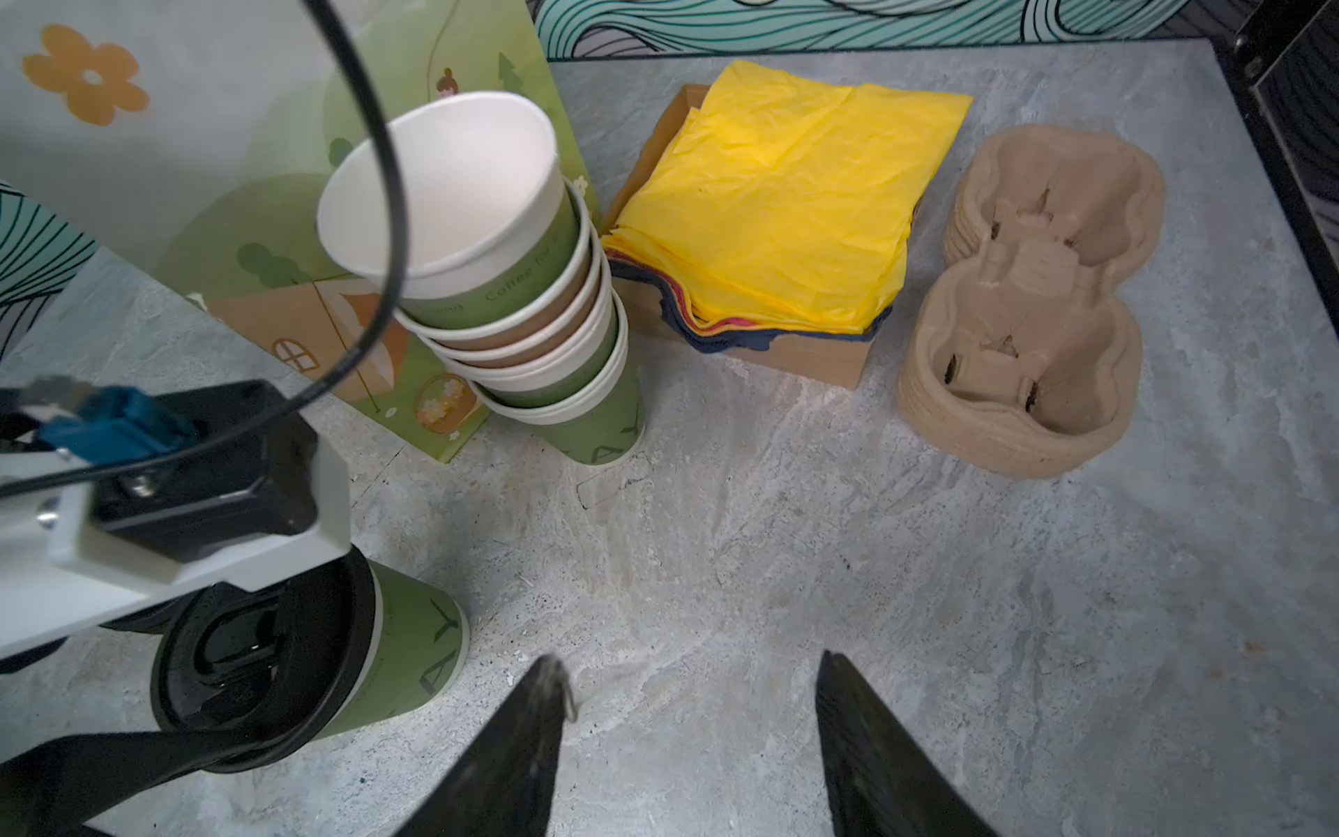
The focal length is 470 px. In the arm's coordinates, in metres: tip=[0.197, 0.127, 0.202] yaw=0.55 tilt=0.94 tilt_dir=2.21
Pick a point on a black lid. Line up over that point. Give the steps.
Black lid: pixel (324, 646)
Going straight down, the gripper lands at: (727, 676)
Offset right in the image ≈ -0.163 m
Offset up in the image ≈ 0.008 m
Image right, in the arm's axes = (cos(yaw), sin(yaw)) = (cos(0.55), sin(0.55)) = (0.853, 0.523)
Image up, in the arm's axes = (-sin(yaw), cos(yaw)) = (-0.523, 0.853)
Move = offset right × image right + offset up × image up = -0.163 × (0.853, 0.523) + 0.008 × (-0.523, 0.853) = (-0.143, -0.078) m
Target = tip + move = (0.197, 0.127) + (-0.143, -0.078) = (0.054, 0.049) m
Length of the move = √((-0.143)² + (-0.078)²) = 0.163 m
Lined up before the move (within 0.02 m)? 0.163 ≥ 0.02, so no
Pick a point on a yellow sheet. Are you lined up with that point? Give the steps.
Yellow sheet: pixel (782, 209)
Going straight down, the gripper lands at: (727, 676)
Offset right in the image ≈ 0.054 m
Offset up in the image ≈ 0.293 m
Image right, in the arm's axes = (cos(yaw), sin(yaw)) = (cos(0.55), sin(0.55)) = (0.853, 0.523)
Image up, in the arm's axes = (-sin(yaw), cos(yaw)) = (-0.523, 0.853)
Move = offset right × image right + offset up × image up = 0.054 × (0.853, 0.523) + 0.293 × (-0.523, 0.853) = (-0.107, 0.278) m
Target = tip + move = (0.197, 0.127) + (-0.107, 0.278) = (0.090, 0.405) m
Length of the move = √((-0.107)² + 0.278²) = 0.298 m
Lined up (within 0.02 m)? 0.298 ≥ 0.02, so no
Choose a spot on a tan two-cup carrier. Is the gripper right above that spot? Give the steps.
Tan two-cup carrier: pixel (1029, 303)
Going straight down, the gripper lands at: (727, 676)
Offset right in the image ≈ 0.185 m
Offset up in the image ≈ 0.181 m
Image right, in the arm's axes = (cos(yaw), sin(yaw)) = (cos(0.55), sin(0.55)) = (0.853, 0.523)
Image up, in the arm's axes = (-sin(yaw), cos(yaw)) = (-0.523, 0.853)
Move = offset right × image right + offset up × image up = 0.185 × (0.853, 0.523) + 0.181 × (-0.523, 0.853) = (0.063, 0.251) m
Target = tip + move = (0.197, 0.127) + (0.063, 0.251) = (0.260, 0.378) m
Length of the move = √(0.063² + 0.251²) = 0.259 m
Lined up (within 0.02 m)? 0.259 ≥ 0.02, so no
